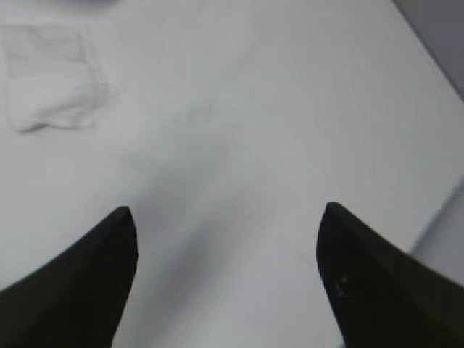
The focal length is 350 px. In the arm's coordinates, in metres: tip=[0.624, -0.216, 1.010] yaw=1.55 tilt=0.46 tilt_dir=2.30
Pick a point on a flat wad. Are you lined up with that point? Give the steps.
Flat wad: at (51, 76)
Where the gripper would land: (142, 161)
Error right in the image ≈ -0.070 m
Error up in the image ≈ 0.073 m
Image right, in the arm's axes = (cos(yaw), sin(yaw)) = (cos(1.55), sin(1.55)) = (0.021, 1.000)
Image up, in the arm's axes = (-sin(yaw), cos(yaw)) = (-1.000, 0.021)
Move = error right · image right + error up · image up = -0.070 · (0.021, 1.000) + 0.073 · (-1.000, 0.021) = (-0.074, -0.068) m
Goal = tip + move = (0.624, -0.216) + (-0.074, -0.068) = (0.550, -0.284) m
Distance to move = √((-0.074)² + (-0.068)²) = 0.100 m
Lined up (within 0.02 m)? 0.100 ≥ 0.02, so no
